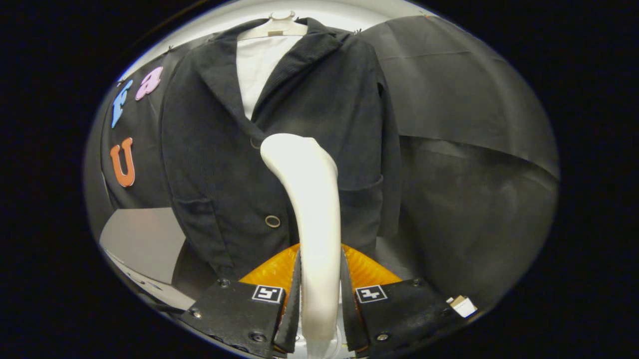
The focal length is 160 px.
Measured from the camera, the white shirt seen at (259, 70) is 15 centimeters away.
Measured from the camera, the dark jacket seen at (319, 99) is 19 centimeters away.
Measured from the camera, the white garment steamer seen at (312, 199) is 12 centimeters away.
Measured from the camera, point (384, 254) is 77 centimeters away.
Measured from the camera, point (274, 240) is 22 centimeters away.
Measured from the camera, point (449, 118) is 32 centimeters away.
